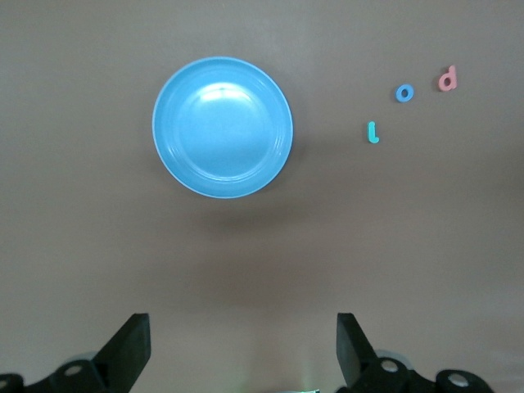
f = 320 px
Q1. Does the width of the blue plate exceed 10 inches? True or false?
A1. false

